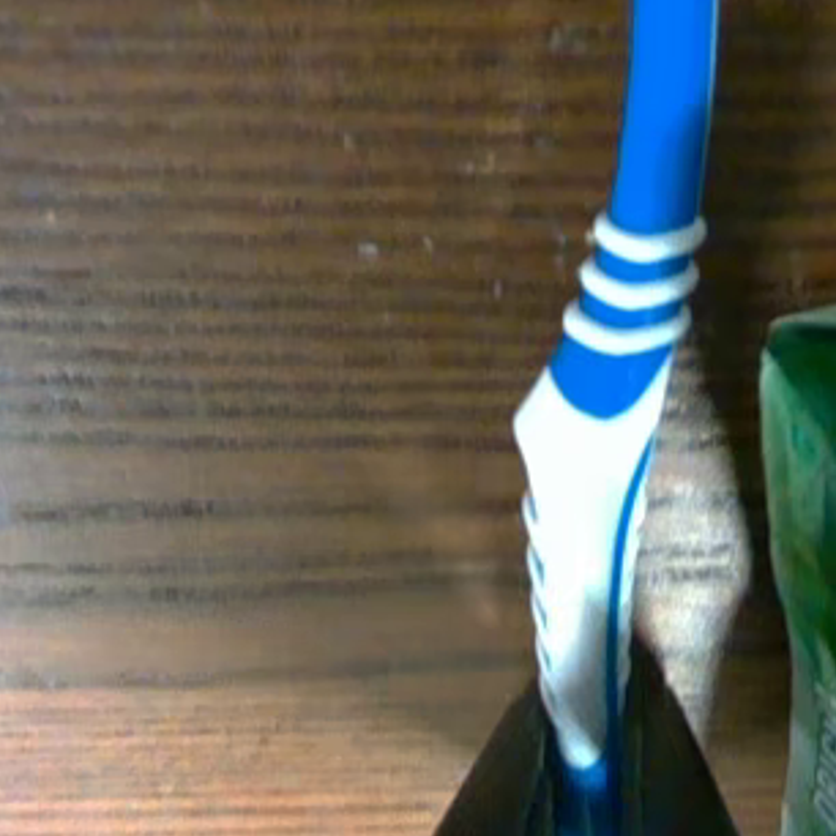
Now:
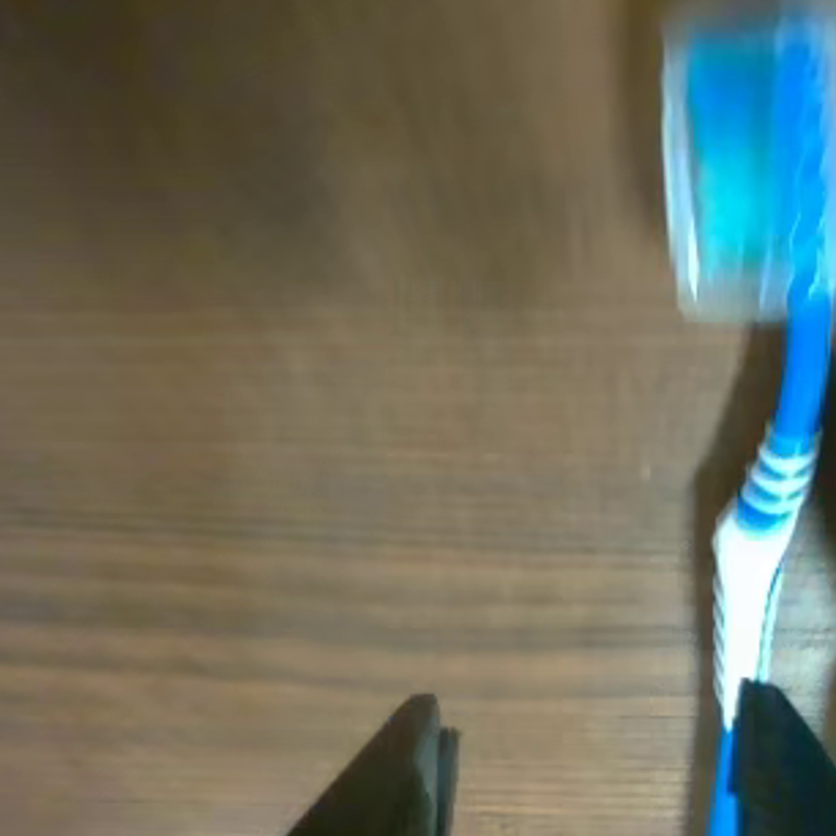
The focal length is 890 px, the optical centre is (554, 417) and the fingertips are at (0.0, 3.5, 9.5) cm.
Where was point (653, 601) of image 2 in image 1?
[397, 507]
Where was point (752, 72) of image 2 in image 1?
out of view
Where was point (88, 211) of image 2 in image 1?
out of view
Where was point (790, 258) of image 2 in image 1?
out of view
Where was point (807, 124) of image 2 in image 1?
out of view
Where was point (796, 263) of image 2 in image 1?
out of view
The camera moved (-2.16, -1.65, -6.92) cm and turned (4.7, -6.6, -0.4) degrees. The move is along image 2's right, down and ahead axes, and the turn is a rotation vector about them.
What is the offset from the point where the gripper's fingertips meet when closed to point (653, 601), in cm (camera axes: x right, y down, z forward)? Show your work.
Match in image 1: (397, 507)
Lens distortion: small
With the camera's turn undone = (397, 507) rotated by (-4.7, 6.6, 0.4) degrees = (499, 579)
Shift in x = 499 - 653 = -154 px
Pixels from centre = 499 - 554 = -55 px
Depth = (focal length * move right - pixels from centre * move ahead) / shift = (890 * (-2.16) - (-55) * (-6.92)) / (-154) = (-1922.4 - 380.6) / (-154) = -2303 / (-154) = 15.0 cm
Right of the camera = (x - centre x) * depth / focal length = (653 - 554) * 15.0 / 890 = 1.7 cm
Down from the camera = (y - centre y) * depth / focal length = (601 - 417) * 15.0 / 890 = 3.1 cm
Offset = (right, down, depth) - fingertips = (1.7, 3.1, 15.0) - (0.0, 3.5, 9.5) = (1.7, -0.4, 5.5) cm
If I closed now, would that point be between the fingertips? no
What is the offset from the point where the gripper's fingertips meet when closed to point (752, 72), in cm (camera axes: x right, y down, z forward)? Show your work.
Match in image 1: out of view, so can't triangulate
Depth by eye ~ 11.3 cm
Right of the camera = (x - centre x) * depth / focal length = (752 - 554) * 11.3 / 890 = 2.5 cm
Down from the camera = (y - centre y) * depth / focal length = (72 - 417) * 11.3 / 890 = -4.4 cm
Offset = (right, down, depth) - fingertips = (2.5, -4.4, 11.3) - (0.0, 3.5, 9.5) = (2.5, -7.9, 1.8) cm
If I closed now, would that point be between the fingertips? no
